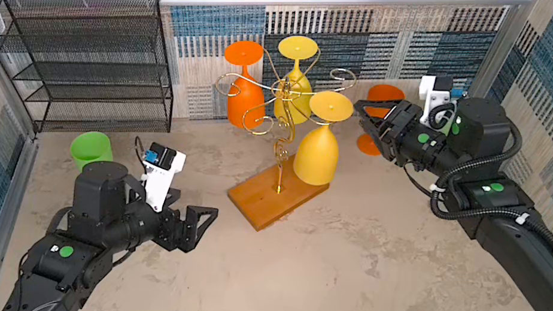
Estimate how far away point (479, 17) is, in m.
1.06
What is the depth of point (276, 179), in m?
1.05
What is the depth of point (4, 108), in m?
1.15
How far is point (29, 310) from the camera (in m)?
0.48
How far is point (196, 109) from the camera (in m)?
1.25
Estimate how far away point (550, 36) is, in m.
0.95
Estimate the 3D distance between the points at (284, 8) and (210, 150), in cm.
39.0
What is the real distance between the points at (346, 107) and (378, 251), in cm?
37.6
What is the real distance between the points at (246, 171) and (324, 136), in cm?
34.2
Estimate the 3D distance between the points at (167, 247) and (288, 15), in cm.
64.8
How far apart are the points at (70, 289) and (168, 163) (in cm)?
21.7
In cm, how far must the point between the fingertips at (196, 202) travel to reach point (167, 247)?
11.2
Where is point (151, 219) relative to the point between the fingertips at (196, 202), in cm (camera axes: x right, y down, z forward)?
-5.5, 1.5, -10.3
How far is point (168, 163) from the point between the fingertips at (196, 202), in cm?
12.5
